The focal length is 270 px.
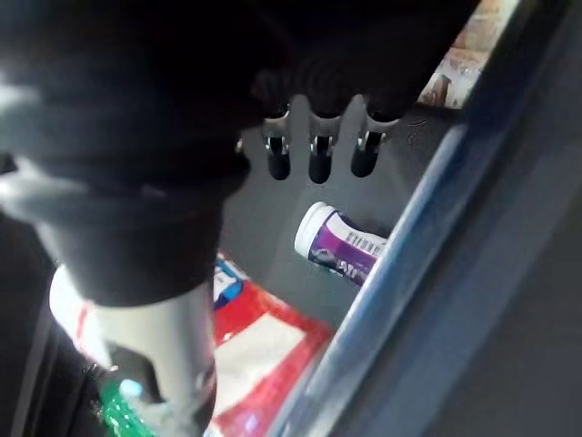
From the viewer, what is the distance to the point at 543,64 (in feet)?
0.237

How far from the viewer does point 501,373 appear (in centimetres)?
9.0

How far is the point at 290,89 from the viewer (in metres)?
0.069

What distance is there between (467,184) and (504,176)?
0.010 m

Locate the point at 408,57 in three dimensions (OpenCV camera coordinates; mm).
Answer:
(29, -40, 65)

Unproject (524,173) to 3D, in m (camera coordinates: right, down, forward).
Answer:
(0.067, -0.015, 0.078)

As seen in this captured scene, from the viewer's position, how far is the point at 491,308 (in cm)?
8.2

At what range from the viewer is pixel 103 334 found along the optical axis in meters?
0.073

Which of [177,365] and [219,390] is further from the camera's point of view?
[219,390]

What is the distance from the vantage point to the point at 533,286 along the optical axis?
8.3 cm

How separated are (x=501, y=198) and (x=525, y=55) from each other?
3.9cm

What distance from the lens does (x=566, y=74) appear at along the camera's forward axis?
0.236 feet

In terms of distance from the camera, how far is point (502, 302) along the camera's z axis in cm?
8.2

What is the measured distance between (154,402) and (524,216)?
121 millimetres

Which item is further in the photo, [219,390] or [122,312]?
[219,390]

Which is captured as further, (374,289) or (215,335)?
(215,335)

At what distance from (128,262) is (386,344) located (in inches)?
3.13
